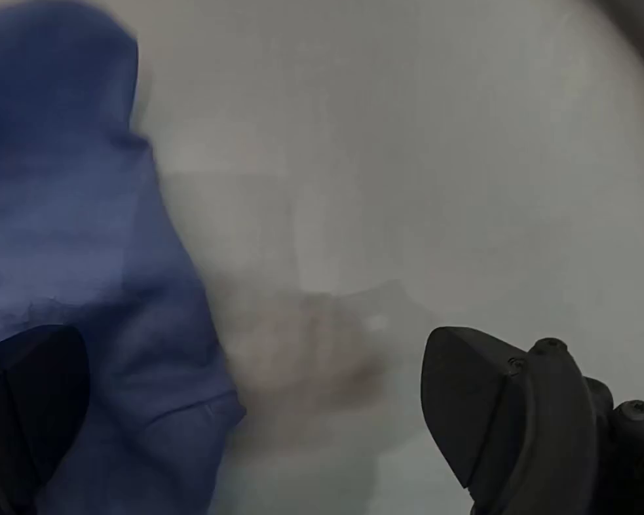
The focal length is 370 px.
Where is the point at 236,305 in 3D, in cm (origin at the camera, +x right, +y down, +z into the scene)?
(-2.6, 1.5, 11.6)

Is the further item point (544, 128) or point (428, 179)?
point (544, 128)

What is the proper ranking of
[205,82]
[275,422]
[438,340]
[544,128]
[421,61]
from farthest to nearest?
[544,128] → [421,61] → [205,82] → [275,422] → [438,340]

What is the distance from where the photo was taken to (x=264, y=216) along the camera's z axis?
0.416ft

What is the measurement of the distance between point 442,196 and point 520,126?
0.095 meters

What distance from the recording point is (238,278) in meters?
0.118

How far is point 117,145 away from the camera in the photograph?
8.5cm

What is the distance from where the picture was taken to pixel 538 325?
0.525ft

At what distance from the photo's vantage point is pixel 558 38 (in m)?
0.284

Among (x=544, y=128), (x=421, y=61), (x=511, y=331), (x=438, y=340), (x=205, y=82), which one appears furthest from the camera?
(x=544, y=128)

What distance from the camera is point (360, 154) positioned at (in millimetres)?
149

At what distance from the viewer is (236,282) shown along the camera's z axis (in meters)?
0.117

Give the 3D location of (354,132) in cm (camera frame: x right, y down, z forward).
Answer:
(1.5, -5.2, 15.1)

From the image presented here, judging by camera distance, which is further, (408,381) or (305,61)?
(305,61)

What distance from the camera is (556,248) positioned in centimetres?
18.0

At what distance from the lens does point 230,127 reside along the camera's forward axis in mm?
131

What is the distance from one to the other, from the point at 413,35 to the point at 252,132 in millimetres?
129

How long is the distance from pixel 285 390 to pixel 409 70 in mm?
163

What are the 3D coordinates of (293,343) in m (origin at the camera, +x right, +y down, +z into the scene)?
(-0.008, 0.028, 0.119)

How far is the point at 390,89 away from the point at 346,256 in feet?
0.296

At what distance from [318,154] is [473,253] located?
0.080 m

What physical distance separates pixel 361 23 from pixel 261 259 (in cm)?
14.5

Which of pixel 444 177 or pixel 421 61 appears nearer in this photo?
pixel 444 177
